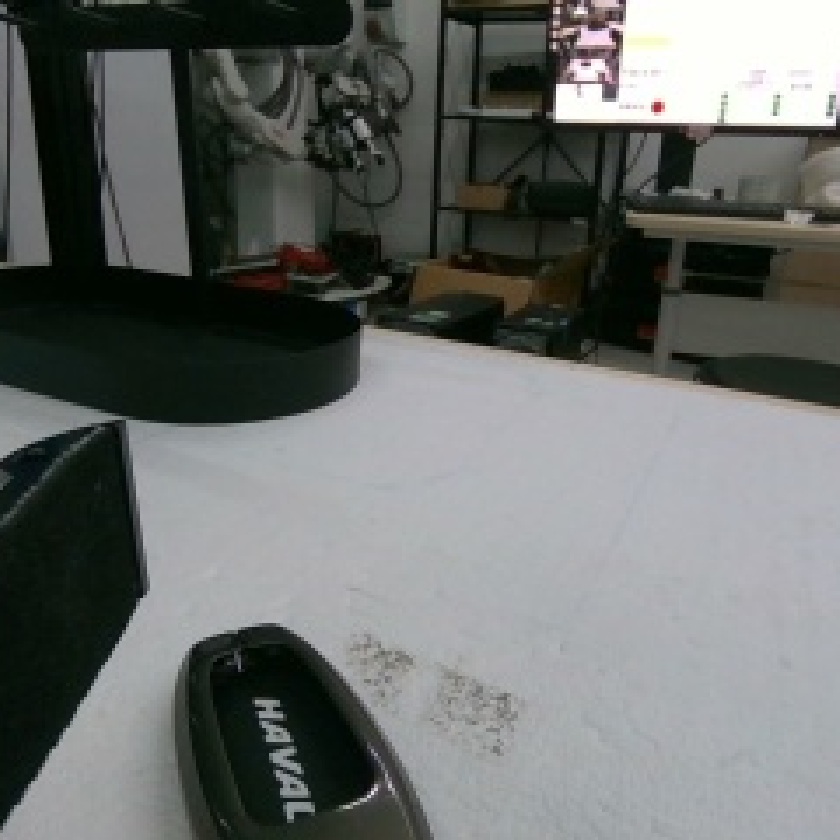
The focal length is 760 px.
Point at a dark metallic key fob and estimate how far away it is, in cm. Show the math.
Position in the image: (288, 764)
Edge pixels: (176, 733), (379, 733)
Size in pixels = 379 − 176 = 203 px
Actual size ≈ 4.2 cm
Depth = focal length × actual size / size in pixels = 760 × 4.2 / 203 = 15.7 cm
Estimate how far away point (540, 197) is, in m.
2.965
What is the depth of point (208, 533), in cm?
26.1
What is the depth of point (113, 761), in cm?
16.8
